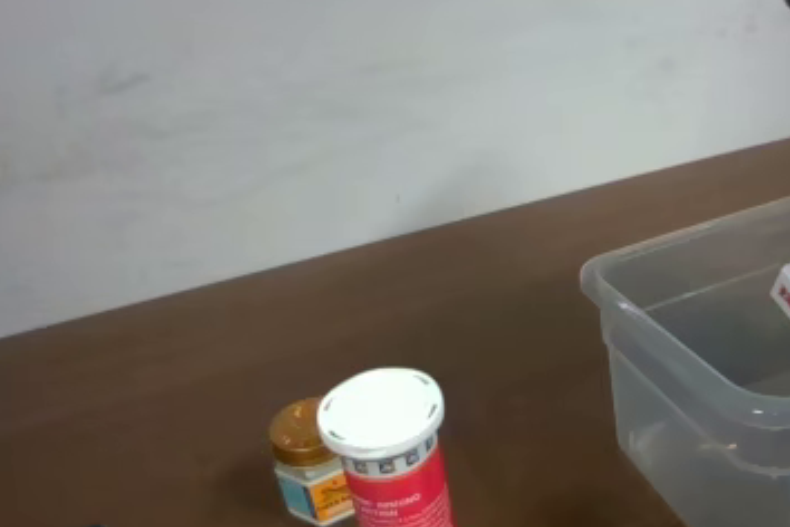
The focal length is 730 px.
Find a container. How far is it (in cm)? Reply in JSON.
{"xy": [755, 443], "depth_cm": 24.5}
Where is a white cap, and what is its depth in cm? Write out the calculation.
Pixel: (382, 409)
Edges: (319, 428), (442, 398)
Size in pixels = sqrt((442 - 319)^2 + (428 - 398)^2) = 127 px
Actual size ≈ 3.2 cm
Depth = focal length * actual size / size in pixels = 730 * 3.2 / 127 = 18.4 cm
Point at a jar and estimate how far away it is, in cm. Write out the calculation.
Pixel: (309, 467)
Edges: (288, 407), (327, 526)
Size in pixels = sqrt((327 - 288)^2 + (526 - 407)^2) = 125 px
Actual size ≈ 6.0 cm
Depth = focal length * actual size / size in pixels = 730 * 6.0 / 125 = 35.0 cm
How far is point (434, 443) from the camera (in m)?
0.182
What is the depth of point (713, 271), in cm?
35.0
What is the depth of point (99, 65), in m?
0.520
